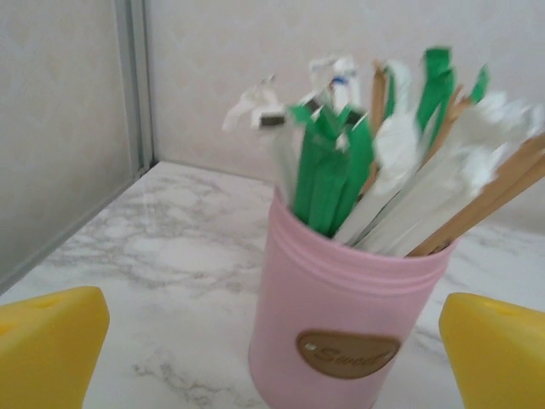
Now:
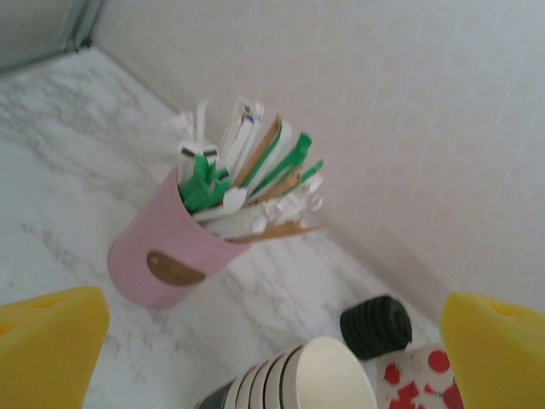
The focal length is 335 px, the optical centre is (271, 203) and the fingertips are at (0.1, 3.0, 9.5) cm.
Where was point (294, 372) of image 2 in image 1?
out of view
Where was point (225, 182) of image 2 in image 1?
[360, 124]
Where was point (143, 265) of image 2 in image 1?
[298, 363]
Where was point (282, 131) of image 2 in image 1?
[395, 74]
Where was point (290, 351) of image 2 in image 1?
out of view
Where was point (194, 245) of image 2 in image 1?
[359, 292]
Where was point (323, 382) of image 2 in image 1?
out of view
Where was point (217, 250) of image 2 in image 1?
[401, 282]
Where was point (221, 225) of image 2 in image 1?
[392, 224]
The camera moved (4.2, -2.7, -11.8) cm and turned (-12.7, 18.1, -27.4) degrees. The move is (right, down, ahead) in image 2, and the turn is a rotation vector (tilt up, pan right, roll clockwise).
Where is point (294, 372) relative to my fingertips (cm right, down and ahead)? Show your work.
Match in image 1: out of view, so can't triangulate
Depth by eye ≈ 22.6 cm
Right of the camera = (x - centre x) × depth / focal length = (294 - 271) × 22.6 / 335 = 1.6 cm
Down from the camera = (y - centre y) × depth / focal length = (372 - 203) × 22.6 / 335 = 11.4 cm
Offset = (right, down, depth) - fingertips = (1.6, 11.4, 22.6) - (0.1, 3.0, 9.5) = (1.5, 8.4, 13.1) cm
Would closing now pinch that exact spot? no
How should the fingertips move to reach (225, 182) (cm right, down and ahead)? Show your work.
Match in image 1: (360, 124)
Lens distortion: small
With the camera's turn undone = (360, 124) rotated by (12.7, -18.1, 27.4) degrees = (302, 76)
Disparity in y = 76 - 182 = -106 px
Pixels from centre = 76 - 203 = -127 px
Depth = (focal length × move down - pixels from centre × move ahead) / disparity = (335 × (-2.7) - (-127) × (-11.8)) / (-106) = (-904.5 - 1498.6) / (-106) = -2403.1 / (-106) = 22.7 cm
Right of the camera = (x - centre x) × depth / focal length = (225 - 271) × 22.7 / 335 = -3.1 cm
Down from the camera = (y - centre y) × depth / focal length = (182 - 203) × 22.7 / 335 = -1.4 cm
Offset = (right, down, depth) - fingertips = (-3.1, -1.4, 22.7) - (0.1, 3.0, 9.5) = (-3.2, -4.4, 13.2) cm
Would closing now pinch that exact spot? no
